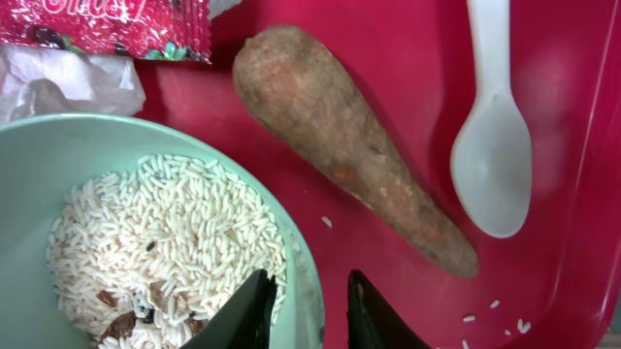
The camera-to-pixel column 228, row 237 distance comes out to 121 mm.
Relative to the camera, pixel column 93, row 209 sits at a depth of 121 mm.
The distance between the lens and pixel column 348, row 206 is 133 mm.
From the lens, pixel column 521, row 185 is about 125 mm away.
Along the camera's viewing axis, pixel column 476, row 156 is 122 mm out.
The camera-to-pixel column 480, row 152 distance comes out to 122 mm.
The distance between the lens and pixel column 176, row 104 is 121 mm.
